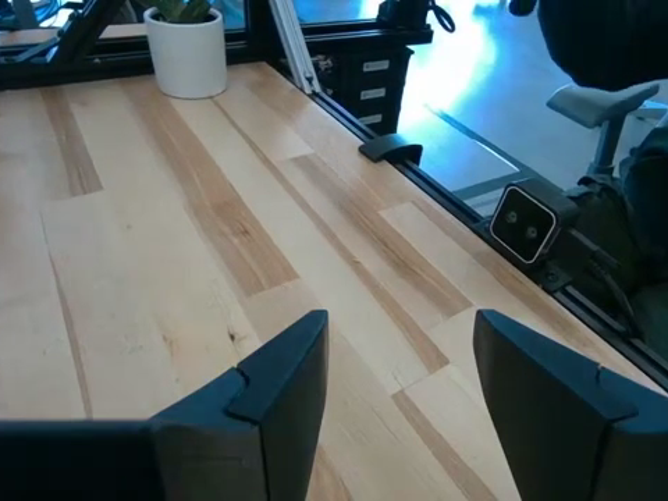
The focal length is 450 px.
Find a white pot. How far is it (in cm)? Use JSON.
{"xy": [185, 43], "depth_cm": 45.9}
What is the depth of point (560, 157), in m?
2.29
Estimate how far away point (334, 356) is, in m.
0.26
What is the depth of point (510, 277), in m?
0.32
